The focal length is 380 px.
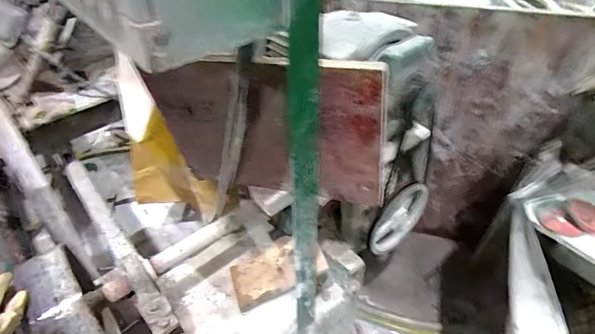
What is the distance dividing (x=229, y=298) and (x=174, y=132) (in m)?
0.481

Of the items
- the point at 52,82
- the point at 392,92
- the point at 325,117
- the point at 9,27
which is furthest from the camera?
the point at 52,82

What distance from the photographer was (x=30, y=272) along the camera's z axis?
0.630 meters

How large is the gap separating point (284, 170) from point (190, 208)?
1.100 m

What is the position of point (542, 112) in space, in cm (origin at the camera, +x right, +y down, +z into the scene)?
(65.8, -14.6, 101.4)

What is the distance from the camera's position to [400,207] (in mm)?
918

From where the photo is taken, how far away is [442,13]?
2.985 feet

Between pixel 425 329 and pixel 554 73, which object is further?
pixel 425 329

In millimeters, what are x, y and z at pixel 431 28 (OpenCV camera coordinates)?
(337, -349, 950)

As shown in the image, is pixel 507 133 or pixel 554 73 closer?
pixel 554 73

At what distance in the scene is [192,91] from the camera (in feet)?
2.009

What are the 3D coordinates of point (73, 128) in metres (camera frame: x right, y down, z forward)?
(-0.658, -0.113, 1.108)

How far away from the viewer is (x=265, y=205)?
741 millimetres

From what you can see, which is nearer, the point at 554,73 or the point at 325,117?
the point at 325,117

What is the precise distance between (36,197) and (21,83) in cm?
30.3

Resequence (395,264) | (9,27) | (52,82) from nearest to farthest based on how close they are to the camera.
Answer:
1. (9,27)
2. (52,82)
3. (395,264)

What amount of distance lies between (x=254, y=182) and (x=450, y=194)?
908mm

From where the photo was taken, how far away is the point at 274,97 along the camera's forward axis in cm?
56.1

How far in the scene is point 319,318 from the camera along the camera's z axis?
96.0 centimetres

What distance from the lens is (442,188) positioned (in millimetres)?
1371

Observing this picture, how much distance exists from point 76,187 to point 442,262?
1318mm

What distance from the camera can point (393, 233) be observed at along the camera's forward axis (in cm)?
99.7

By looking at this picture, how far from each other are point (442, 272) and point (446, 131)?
587mm
